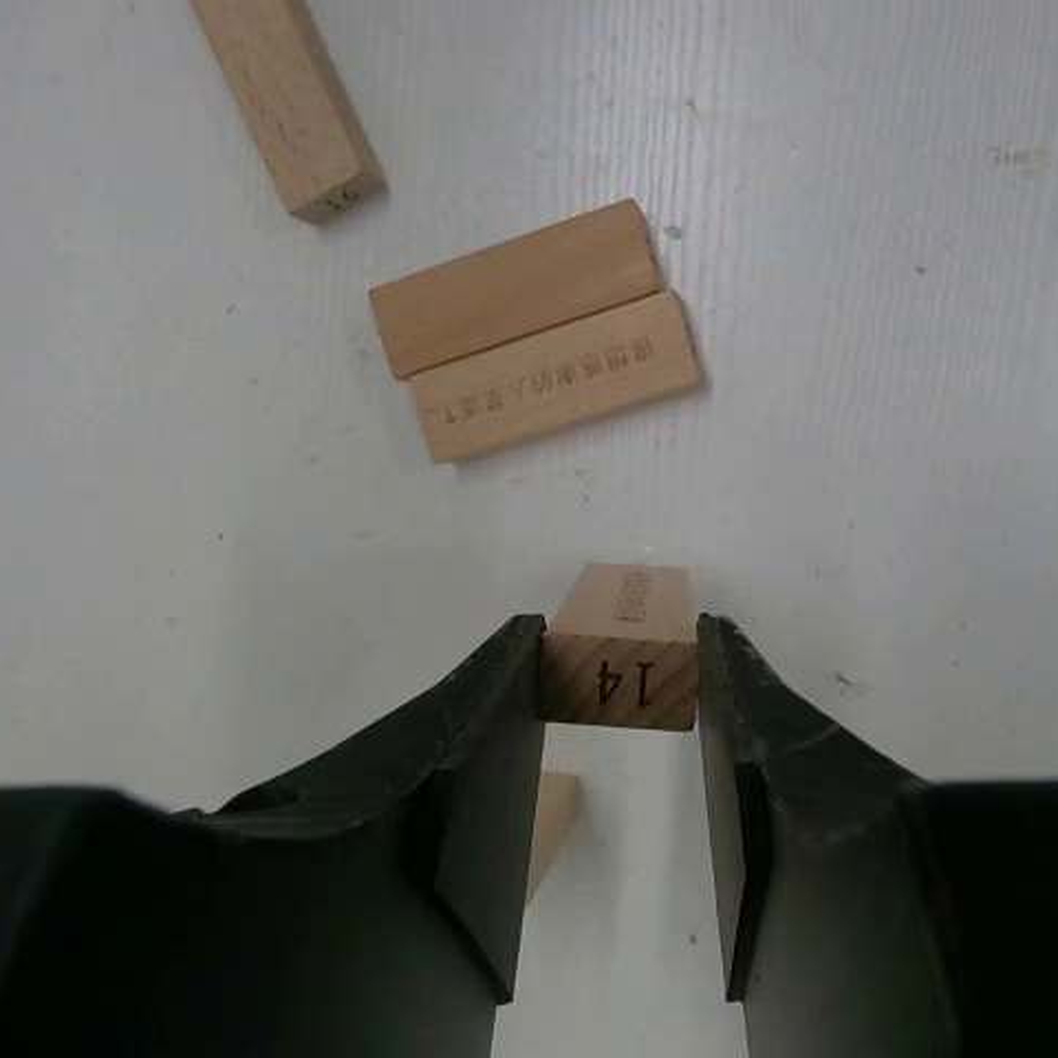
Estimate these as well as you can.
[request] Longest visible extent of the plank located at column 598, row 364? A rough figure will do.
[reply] 7 centimeters
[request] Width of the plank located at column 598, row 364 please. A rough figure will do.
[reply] 2 centimeters
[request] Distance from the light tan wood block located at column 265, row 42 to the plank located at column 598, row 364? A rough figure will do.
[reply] 12 centimeters
